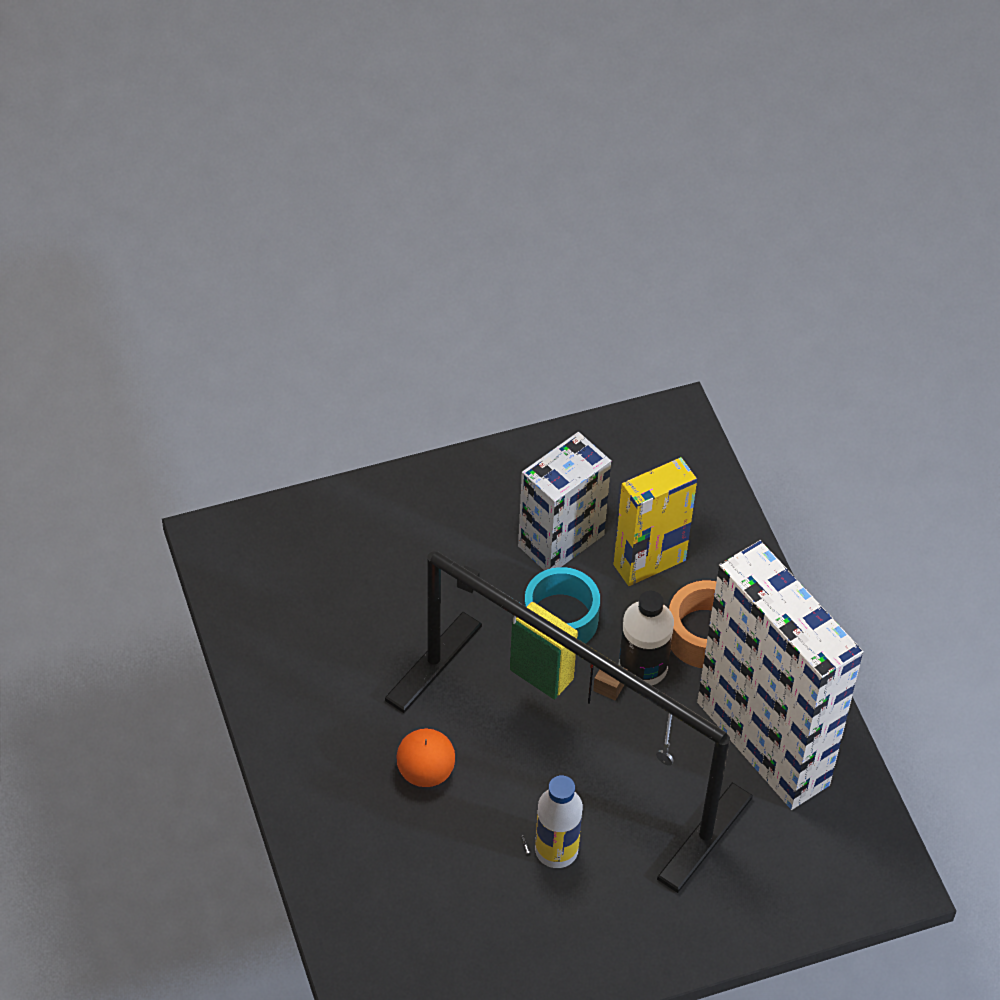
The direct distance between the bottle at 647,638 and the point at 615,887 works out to 1 foot.
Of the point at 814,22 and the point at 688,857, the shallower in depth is the point at 688,857.
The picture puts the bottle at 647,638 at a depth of 10 feet.
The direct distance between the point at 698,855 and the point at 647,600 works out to 1 foot.
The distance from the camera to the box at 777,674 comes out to 10 feet.
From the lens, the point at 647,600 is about 10 feet away.
